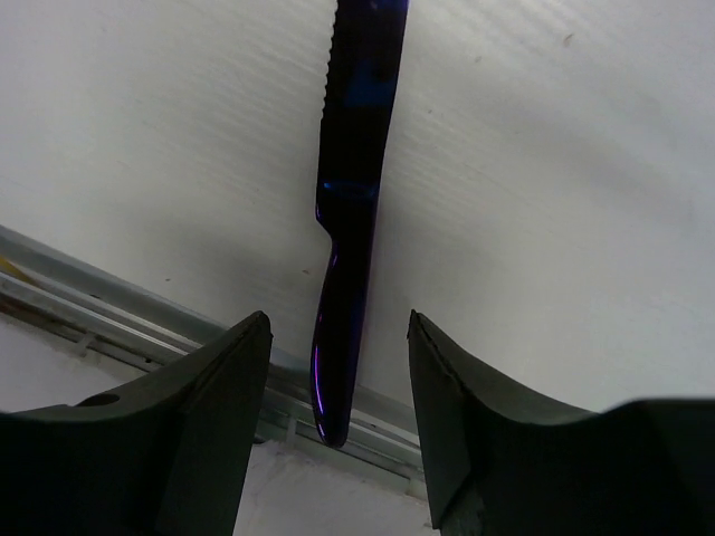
Query: Camera-wise, point (132, 355) or point (187, 376), which is closer?
Result: Point (187, 376)
Query: Okay, point (544, 84) versus point (114, 227): which one's closer to the camera?
Result: Point (544, 84)
Query: Am I right that point (278, 460) is closer to the camera than point (267, 259), or not?
Result: No
Query: Tell me the distance from the camera to point (602, 66). In mm, please.
Result: 119 millimeters
Query: How far is point (132, 355) to point (114, 227)? In mm, please.
Result: 57 millimeters
